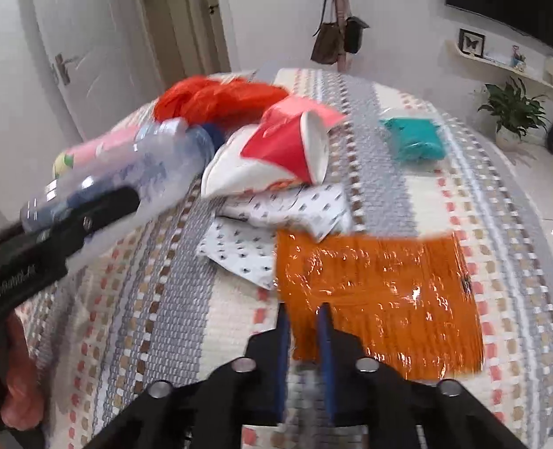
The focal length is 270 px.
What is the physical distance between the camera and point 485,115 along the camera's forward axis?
4.699 feet

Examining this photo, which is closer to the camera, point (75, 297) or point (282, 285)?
point (282, 285)

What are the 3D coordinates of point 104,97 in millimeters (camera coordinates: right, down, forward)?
(-1115, -828, 1348)

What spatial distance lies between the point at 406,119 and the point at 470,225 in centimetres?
10.2

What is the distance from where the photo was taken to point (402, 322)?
110mm

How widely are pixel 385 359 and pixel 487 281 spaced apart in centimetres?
8.5

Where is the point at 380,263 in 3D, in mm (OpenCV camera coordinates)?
(54, 20, 132)

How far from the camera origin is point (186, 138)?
194mm

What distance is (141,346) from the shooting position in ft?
0.447

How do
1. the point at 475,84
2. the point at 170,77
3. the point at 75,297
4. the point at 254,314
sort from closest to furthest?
the point at 254,314 < the point at 75,297 < the point at 475,84 < the point at 170,77

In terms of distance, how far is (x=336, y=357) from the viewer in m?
0.079

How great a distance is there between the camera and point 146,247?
0.609 ft

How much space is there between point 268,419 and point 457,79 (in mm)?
2021

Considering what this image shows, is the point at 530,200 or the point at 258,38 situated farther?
the point at 258,38

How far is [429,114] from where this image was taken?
235 millimetres

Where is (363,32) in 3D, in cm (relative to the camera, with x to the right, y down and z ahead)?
(48.3, -117.9, 128.3)

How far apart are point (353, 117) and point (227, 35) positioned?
168.6 cm

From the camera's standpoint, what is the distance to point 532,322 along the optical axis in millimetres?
97

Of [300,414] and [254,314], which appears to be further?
[254,314]

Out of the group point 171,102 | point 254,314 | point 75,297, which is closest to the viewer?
point 254,314

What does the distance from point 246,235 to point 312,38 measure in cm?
168.6

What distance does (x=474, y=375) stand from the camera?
93 millimetres

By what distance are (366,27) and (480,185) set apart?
54.68 inches
